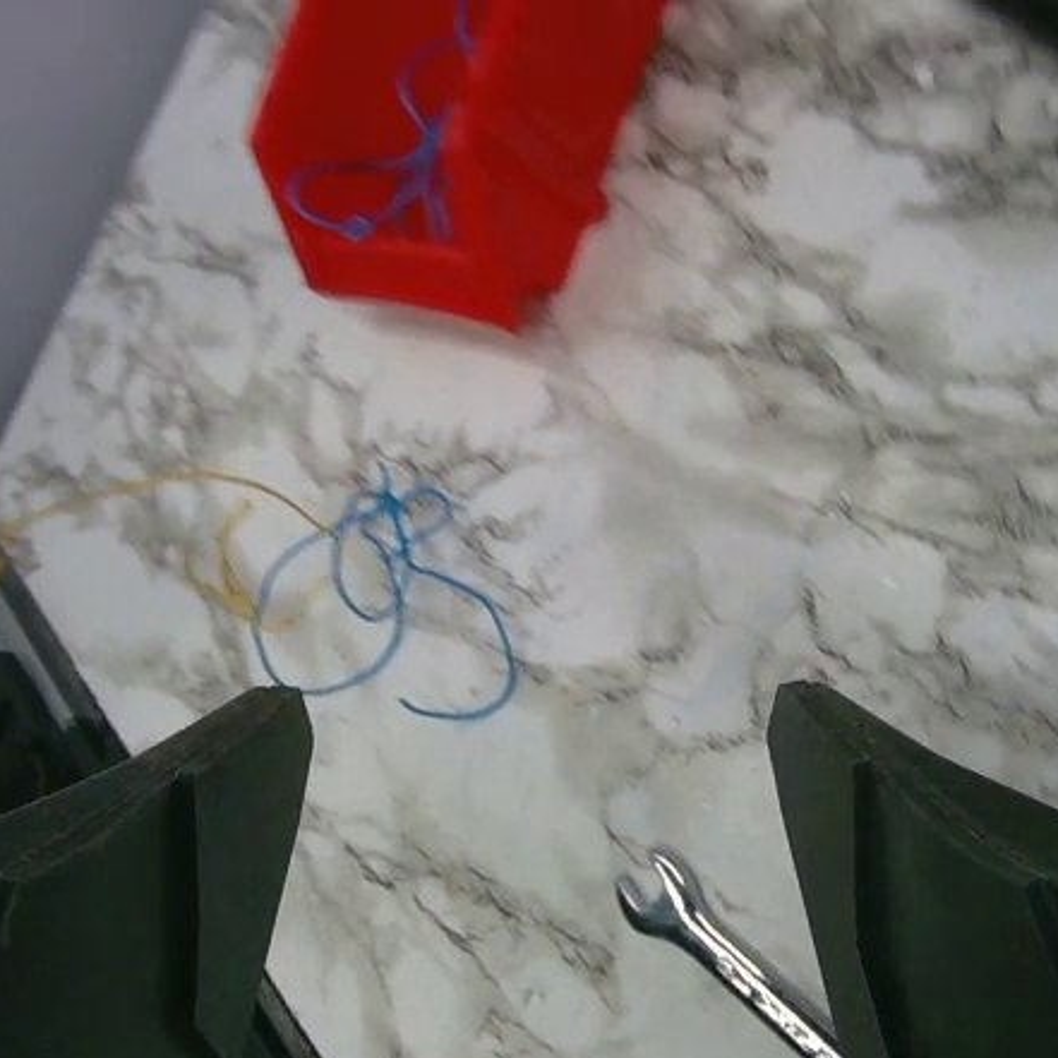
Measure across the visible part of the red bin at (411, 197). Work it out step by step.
Physical span ~ 13.1 cm
Edges: (263, 102), (604, 168)
Span in pixels = sqrt((604 - 263)**2 + (168 - 102)**2) = 347 px
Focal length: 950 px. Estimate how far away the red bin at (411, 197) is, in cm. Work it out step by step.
Depth = focal length * physical span / span in pixels = 950 * 13.1 / 347 = 35.9 cm
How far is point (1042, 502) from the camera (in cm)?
24.5
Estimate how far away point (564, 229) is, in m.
0.340
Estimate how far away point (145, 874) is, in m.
0.092
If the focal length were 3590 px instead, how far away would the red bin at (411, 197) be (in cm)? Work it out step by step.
Depth = focal length * physical span / span in pixels = 3590 * 13.1 / 347 = 135.5 cm
